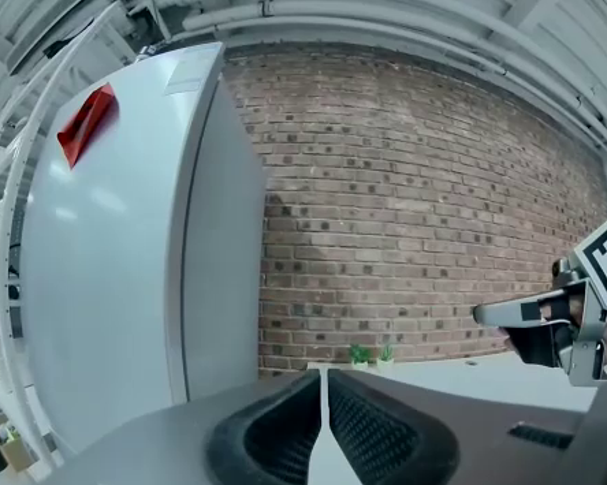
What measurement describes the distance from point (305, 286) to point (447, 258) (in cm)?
64.9

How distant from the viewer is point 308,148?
90.8 cm

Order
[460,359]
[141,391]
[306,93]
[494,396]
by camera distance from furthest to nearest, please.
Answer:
[306,93]
[460,359]
[494,396]
[141,391]

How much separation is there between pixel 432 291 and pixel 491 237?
450mm

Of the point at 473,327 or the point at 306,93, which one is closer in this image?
the point at 473,327

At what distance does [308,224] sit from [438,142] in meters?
0.787

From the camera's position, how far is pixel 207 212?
0.361 metres

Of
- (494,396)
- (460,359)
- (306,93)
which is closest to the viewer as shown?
(494,396)

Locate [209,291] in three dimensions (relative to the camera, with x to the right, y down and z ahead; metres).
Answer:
(-0.180, 0.091, 0.372)

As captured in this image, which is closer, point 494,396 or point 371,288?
point 494,396

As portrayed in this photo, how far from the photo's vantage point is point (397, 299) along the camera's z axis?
2.585 ft

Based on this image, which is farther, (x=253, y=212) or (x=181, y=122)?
(x=253, y=212)

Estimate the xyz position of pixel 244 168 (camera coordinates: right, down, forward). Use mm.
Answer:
(-159, -200, 544)

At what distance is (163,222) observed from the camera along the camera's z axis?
0.245 metres

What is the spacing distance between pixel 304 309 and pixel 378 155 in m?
0.758

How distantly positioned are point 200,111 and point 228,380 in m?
0.559

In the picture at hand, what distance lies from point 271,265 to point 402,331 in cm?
62.4

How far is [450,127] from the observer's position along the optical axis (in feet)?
2.965

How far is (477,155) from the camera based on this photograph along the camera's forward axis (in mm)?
875

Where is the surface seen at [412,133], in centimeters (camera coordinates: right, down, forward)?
(52.1, -55.6, 90.2)

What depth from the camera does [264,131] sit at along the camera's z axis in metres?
0.935

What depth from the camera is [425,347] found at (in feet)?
2.448

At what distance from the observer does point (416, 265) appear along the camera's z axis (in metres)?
0.805
